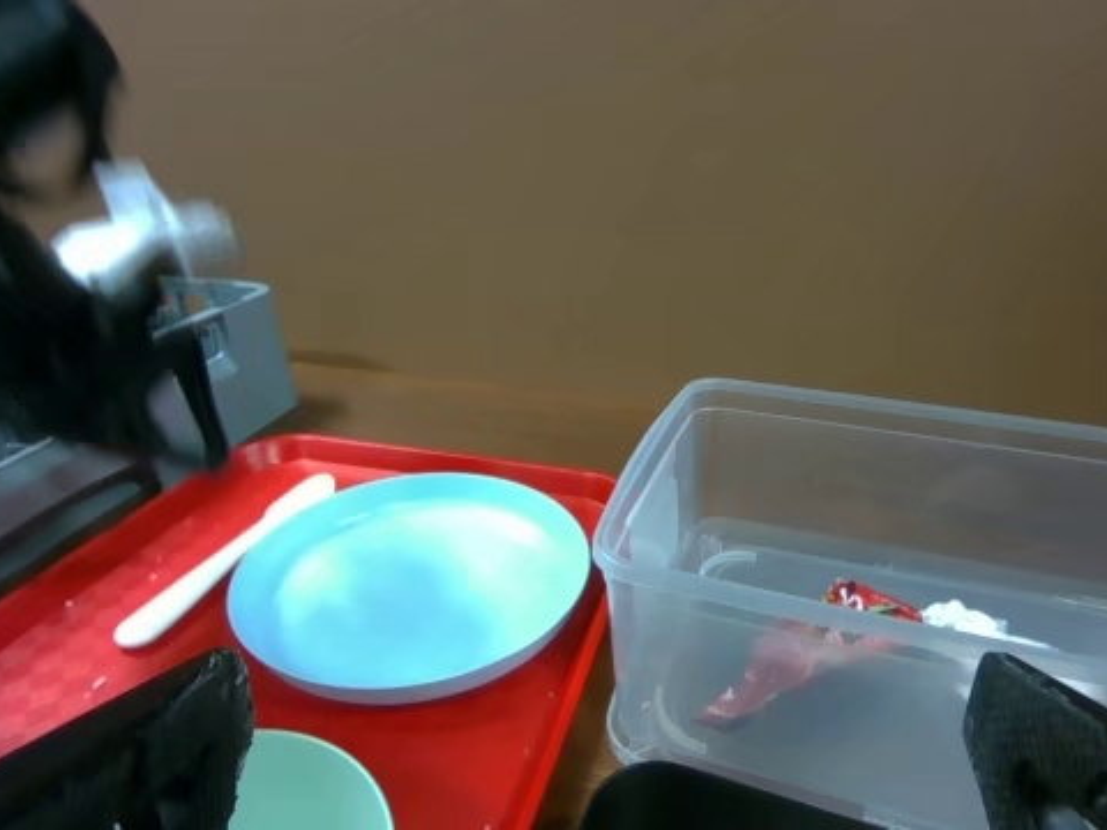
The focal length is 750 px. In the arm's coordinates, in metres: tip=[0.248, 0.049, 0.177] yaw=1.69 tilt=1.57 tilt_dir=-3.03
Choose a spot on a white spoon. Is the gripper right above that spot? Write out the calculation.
White spoon: pixel (157, 614)
Going straight down, the gripper lands: below the image
Gap right in the image ≈ -0.224 m
Gap up in the image ≈ 0.224 m
Image right, in the arm's axes = (cos(yaw), sin(yaw)) = (cos(1.69), sin(1.69)) = (-0.119, 0.993)
Image up, in the arm's axes = (-sin(yaw), cos(yaw)) = (-0.993, -0.119)
Move = gap right × image right + gap up × image up = -0.224 × (-0.119, 0.993) + 0.224 × (-0.993, -0.119) = (-0.196, -0.249) m
New position = tip + move = (0.248, 0.049) + (-0.196, -0.249) = (0.052, -0.200) m
Length of the move = √((-0.196)² + (-0.249)²) = 0.317 m
Lined up (within 0.02 m)? 0.317 ≥ 0.02, so no
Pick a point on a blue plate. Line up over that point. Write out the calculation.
Blue plate: pixel (409, 589)
Going straight down, the gripper lands: below the image
Gap right in the image ≈ -0.104 m
Gap up in the image ≈ 0.251 m
Image right, in the arm's axes = (cos(yaw), sin(yaw)) = (cos(1.69), sin(1.69)) = (-0.119, 0.993)
Image up, in the arm's axes = (-sin(yaw), cos(yaw)) = (-0.993, -0.119)
Move = gap right × image right + gap up × image up = -0.104 × (-0.119, 0.993) + 0.251 × (-0.993, -0.119) = (-0.237, -0.133) m
New position = tip + move = (0.248, 0.049) + (-0.237, -0.133) = (0.011, -0.084) m
Length of the move = √((-0.237)² + (-0.133)²) = 0.272 m
Lined up before the move (within 0.02 m)? 0.272 ≥ 0.02, so no
